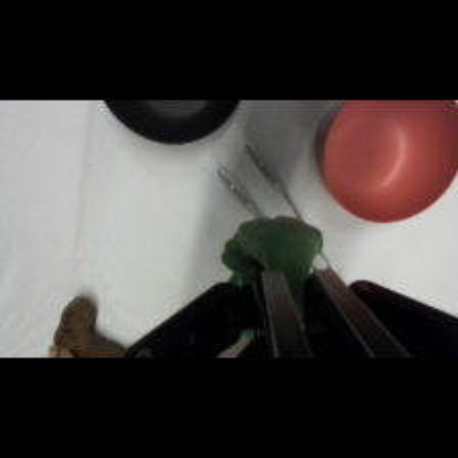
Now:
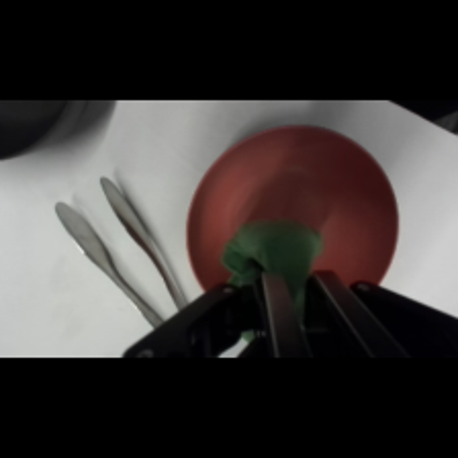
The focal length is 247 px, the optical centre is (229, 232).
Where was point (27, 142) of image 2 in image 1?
[201, 125]
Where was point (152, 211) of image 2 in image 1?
[281, 161]
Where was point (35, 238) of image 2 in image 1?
[201, 197]
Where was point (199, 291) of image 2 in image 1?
[320, 214]
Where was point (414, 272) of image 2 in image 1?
out of view
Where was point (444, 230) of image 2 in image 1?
out of view
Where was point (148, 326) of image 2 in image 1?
hidden
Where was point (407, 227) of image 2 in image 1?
out of view
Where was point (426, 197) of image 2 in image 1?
out of view
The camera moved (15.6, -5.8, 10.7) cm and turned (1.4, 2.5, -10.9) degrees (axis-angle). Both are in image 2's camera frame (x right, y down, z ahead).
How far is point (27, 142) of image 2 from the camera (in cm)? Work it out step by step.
Match in image 1: (201, 125)
Lens distortion: small
Without the rotation = (201, 125) rotated by (-1.4, -2.5, 10.9) degrees = (211, 127)
Disparity in x = 211 - 27 = 184 px
Pixels from centre = 211 - 229 = -18 px
Depth = (focal length * move right - pixels from centre * move ahead) / disparity = (247 * 15.6 - (-18) * 10.7) / 184 = (3853.2 - (-192.6)) / 184 = 4045.8 / 184 = 22.0 cm
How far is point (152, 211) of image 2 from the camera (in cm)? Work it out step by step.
Match in image 1: (281, 161)
Lens distortion: small
Without the rotation = (281, 161) rotated by (-1.4, -2.5, 10.9) degrees = (281, 178)
Disparity in x = 281 - 152 = 129 px
Pixels from centre = 281 - 229 = 52 px
Depth = (focal length * move right - pixels from centre * move ahead) / disparity = (247 * 15.6 - 52 * 10.7) / 129 = (3853.2 - 556.4) / 129 = 3296.8 / 129 = 25.6 cm
